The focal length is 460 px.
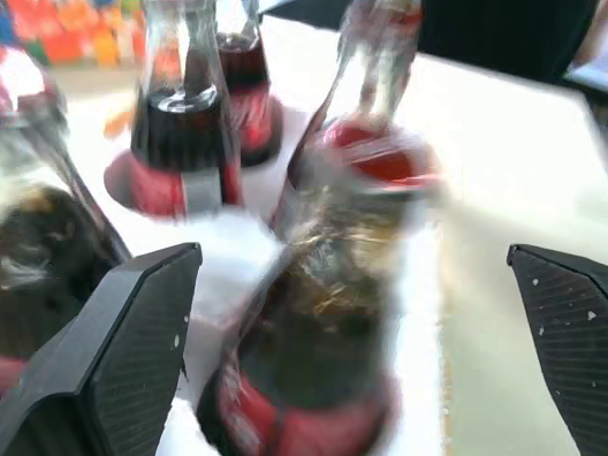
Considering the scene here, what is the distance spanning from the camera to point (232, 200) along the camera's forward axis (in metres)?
0.232

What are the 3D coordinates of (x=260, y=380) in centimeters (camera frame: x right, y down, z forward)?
(-1.3, 4.6, 13.6)

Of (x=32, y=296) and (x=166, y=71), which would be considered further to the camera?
(x=166, y=71)

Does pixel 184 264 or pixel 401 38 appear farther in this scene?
pixel 401 38

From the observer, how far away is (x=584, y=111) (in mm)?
742

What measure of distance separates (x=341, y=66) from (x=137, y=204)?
0.374 ft

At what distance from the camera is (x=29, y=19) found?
44.3 centimetres

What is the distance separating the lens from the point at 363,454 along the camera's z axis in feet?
0.471

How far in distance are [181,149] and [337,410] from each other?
0.429ft

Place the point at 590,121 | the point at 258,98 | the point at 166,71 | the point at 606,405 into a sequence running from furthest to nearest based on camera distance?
the point at 590,121, the point at 258,98, the point at 166,71, the point at 606,405

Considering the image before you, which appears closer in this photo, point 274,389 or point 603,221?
point 274,389

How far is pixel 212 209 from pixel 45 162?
0.349 feet

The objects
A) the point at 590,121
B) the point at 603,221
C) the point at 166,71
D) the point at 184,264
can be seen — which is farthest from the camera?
the point at 590,121

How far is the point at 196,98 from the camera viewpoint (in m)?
0.198

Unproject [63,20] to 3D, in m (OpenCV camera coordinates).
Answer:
(-0.242, -0.210, 0.456)

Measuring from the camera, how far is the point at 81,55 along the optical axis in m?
0.476

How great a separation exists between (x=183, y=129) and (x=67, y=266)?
86 mm

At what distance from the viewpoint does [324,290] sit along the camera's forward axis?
0.395 feet

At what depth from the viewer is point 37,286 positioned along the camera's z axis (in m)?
0.133

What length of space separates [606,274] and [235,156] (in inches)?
7.12

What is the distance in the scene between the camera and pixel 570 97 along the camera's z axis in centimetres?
78.5

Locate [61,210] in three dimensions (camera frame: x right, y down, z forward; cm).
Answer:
(-7.0, -0.5, 13.3)

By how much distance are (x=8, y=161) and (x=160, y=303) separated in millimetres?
67
